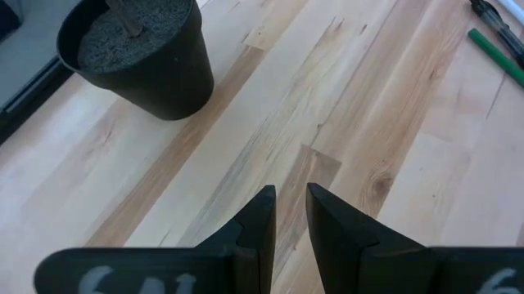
> Give me the range from the camera to the green pencil at x=508, y=65.
A) 514 mm B) 240 mm
B
> If the gripper were to line up with the green pencil at x=508, y=65, would it shift left or right?
A) left B) right
B
